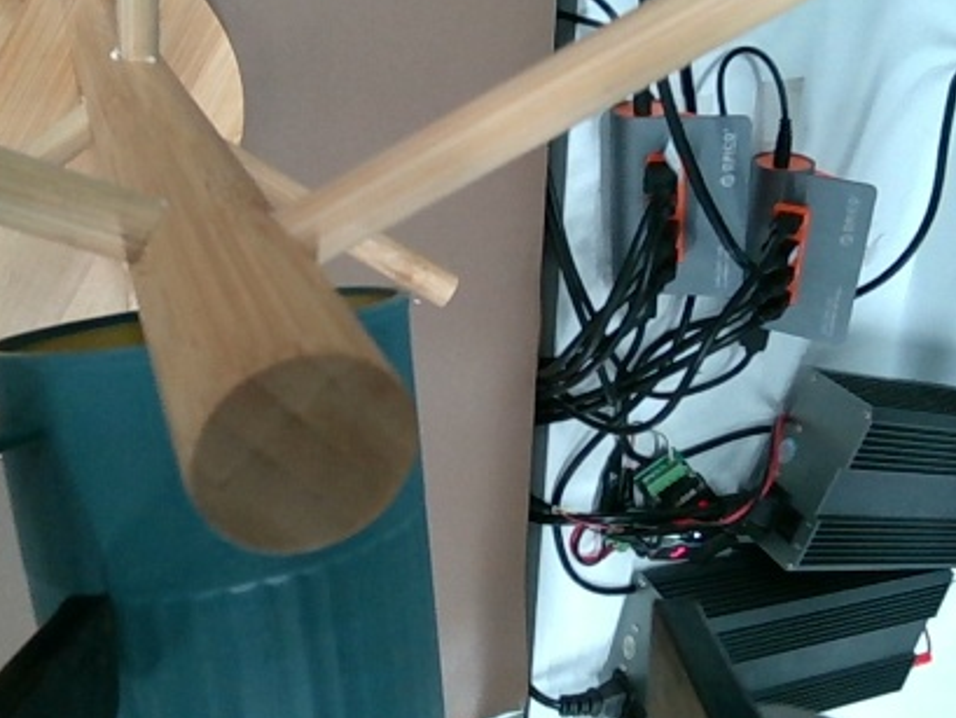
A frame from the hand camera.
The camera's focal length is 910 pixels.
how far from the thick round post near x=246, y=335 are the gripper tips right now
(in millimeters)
95mm
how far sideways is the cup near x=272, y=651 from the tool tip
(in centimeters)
left: 1.7cm
